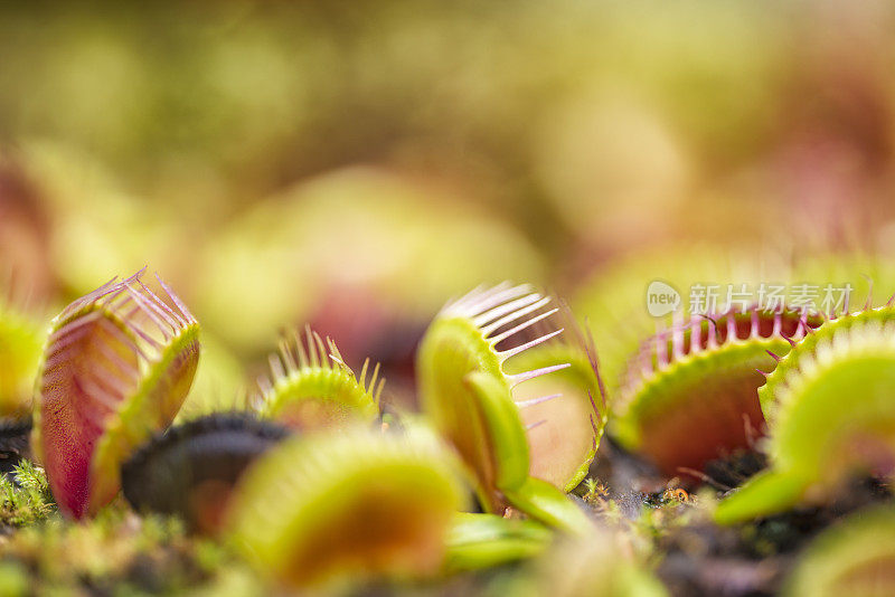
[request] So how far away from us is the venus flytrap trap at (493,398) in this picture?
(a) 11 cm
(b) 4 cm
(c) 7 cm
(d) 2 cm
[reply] a
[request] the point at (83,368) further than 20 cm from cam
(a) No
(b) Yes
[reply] a
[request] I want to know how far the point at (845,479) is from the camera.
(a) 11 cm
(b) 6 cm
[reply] a
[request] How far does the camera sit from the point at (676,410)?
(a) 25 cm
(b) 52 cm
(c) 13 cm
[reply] c
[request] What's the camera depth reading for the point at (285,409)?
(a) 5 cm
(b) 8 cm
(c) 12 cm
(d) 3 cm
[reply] c
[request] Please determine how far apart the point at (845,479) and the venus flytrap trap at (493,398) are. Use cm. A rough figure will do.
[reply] 3 cm.
